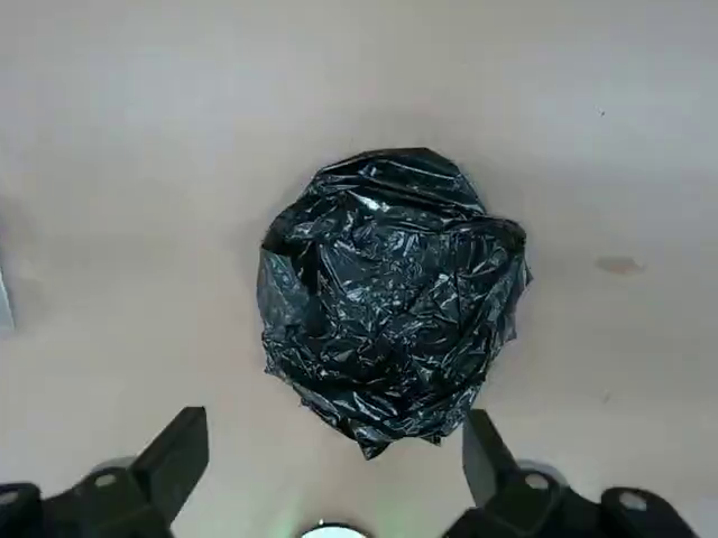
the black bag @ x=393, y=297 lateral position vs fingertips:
4.3 centimeters to the right
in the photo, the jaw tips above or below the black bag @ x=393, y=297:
below
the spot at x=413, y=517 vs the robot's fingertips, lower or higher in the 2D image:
lower
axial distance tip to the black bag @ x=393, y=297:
41.2 centimeters
